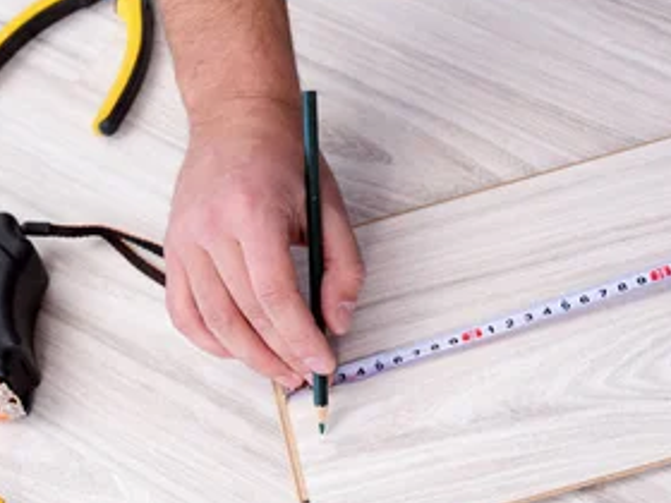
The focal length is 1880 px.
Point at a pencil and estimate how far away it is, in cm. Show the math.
Position in the image: (315, 243)
Endpoints: (307, 92), (322, 432)
Size in pixels = √((322 − 307)² + (432 − 92)²) = 340 px
Real size ≈ 16.8 cm
Distance = focal length × real size / size in pixels = 1880 × 16.8 / 340 = 92.9 cm
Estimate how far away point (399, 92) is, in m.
1.064
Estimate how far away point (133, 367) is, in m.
1.013
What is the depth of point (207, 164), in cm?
94.5
